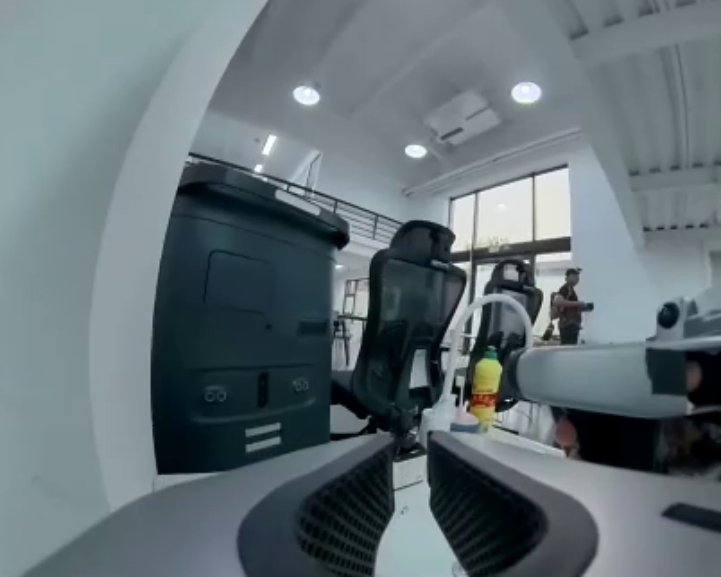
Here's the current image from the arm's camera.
Let me know the depth of the point at (433,287). Measure in m. Return JSON.
Answer:
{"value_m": 1.04}
Compare the point at (280,233) with the point at (411,190): which one is closer to the camera? Return JSON.
Answer:
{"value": "point at (280,233)"}
please estimate depth for the point at (590,327)
Measure in m. Return JSON.
Answer:
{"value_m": 3.27}
The point at (287,88) and the point at (495,183): which is further from the camera? Return JSON.
Answer:
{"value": "point at (495,183)"}
Could you estimate how far the point at (284,183) is from the camera in m? Return JSON.
Answer:
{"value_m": 5.77}
